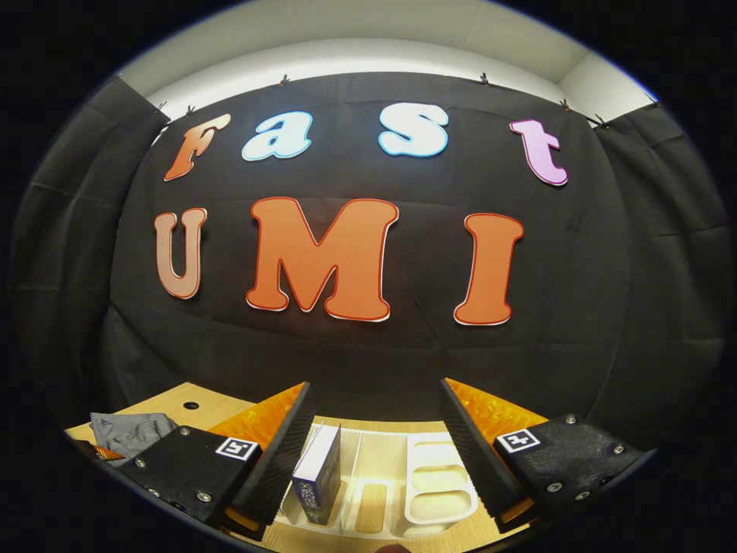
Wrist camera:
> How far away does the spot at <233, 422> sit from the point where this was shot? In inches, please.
3.3 inches.
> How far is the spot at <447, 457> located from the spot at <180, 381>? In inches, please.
37.9 inches.
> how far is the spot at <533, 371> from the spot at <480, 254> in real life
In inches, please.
16.2 inches.
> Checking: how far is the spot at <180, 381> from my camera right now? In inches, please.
26.4 inches.
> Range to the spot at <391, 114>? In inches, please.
20.6 inches.
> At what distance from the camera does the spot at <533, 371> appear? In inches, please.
20.8 inches.
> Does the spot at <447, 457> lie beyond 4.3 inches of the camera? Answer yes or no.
Yes.
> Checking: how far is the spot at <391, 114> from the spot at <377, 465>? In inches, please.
35.9 inches.
